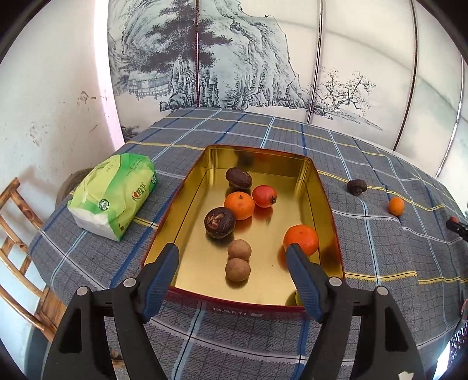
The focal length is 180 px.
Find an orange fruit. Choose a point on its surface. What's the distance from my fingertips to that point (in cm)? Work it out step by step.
Where the fingertips would meet: at (232, 245), depth ~ 13.1 cm
Orange fruit: at (239, 202), depth ~ 21.7 cm
Ahead = object depth - fingertip depth = 21.7 - 13.1 = 8.6 cm
Right of the fingertips ~ 0.8 cm
Down from the fingertips ~ -3.0 cm
Total distance = sqrt(ahead**2 + right**2 + down**2) = sqrt(8.6**2 + 0.8**2 + (-3.0)**2) = 9.1 cm
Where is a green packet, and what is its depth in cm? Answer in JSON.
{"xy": [104, 203], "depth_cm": 18.9}
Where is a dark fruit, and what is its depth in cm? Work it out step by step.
Pixel: (220, 221)
Edge pixels: (205, 228), (234, 216)
Apparent span = sqrt((234 - 205)**2 + (228 - 216)**2) = 31 px
True span ~ 3.5 cm
Depth = focal length * true span / apparent span = 180 * 3.5 / 31 = 20.3 cm
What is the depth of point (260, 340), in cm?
12.4
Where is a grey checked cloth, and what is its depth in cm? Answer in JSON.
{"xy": [192, 337], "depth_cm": 12.6}
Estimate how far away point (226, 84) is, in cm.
64.2
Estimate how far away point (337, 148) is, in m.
0.434
